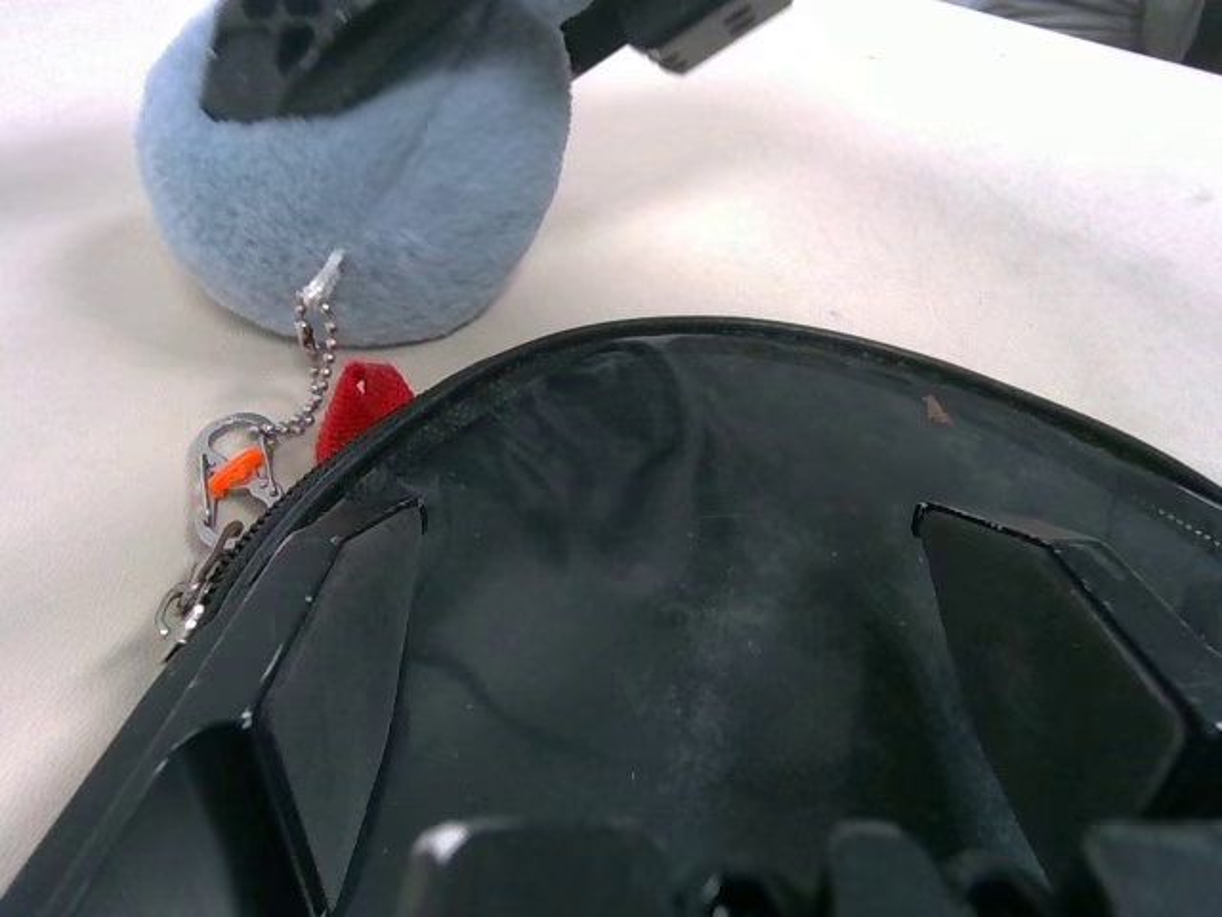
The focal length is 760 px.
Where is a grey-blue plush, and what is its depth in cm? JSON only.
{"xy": [430, 180], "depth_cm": 14.6}
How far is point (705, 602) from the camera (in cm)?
11.6
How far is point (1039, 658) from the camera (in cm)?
7.5
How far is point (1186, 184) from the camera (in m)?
0.26
